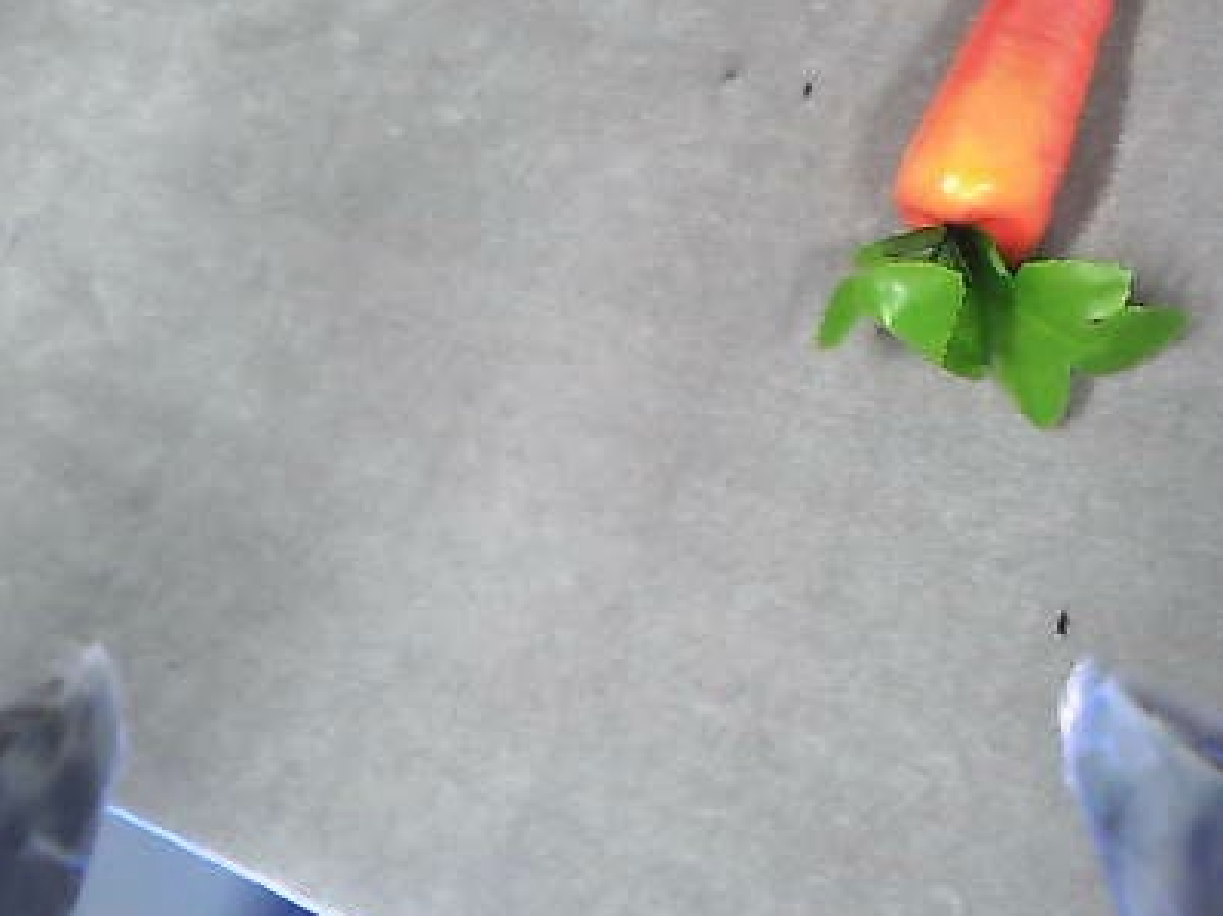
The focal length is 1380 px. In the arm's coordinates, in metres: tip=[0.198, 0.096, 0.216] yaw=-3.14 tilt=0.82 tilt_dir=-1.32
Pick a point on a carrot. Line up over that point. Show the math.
Carrot: at (1025, 71)
Spot straight below the gripper: (825, 903)
Offset right in the picture ≈ 0.064 m
Offset up in the picture ≈ 0.190 m
Picture right, in the arm's axes = (cos(yaw), sin(yaw)) = (cos(-3.14), sin(-3.14)) = (-1.000, -0.002)
Picture up, in the arm's axes = (-sin(yaw), cos(yaw)) = (0.002, -1.000)
Move = offset right × picture right + offset up × picture up = 0.064 × (-1.000, -0.002) + 0.190 × (0.002, -1.000) = (-0.064, -0.190) m
New position = tip + move = (0.198, 0.096) + (-0.064, -0.190) = (0.134, -0.094) m
Length of the move = √((-0.064)² + (-0.190)²) = 0.200 m
Lined up already (within 0.02 m)? 0.200 ≥ 0.02, so no
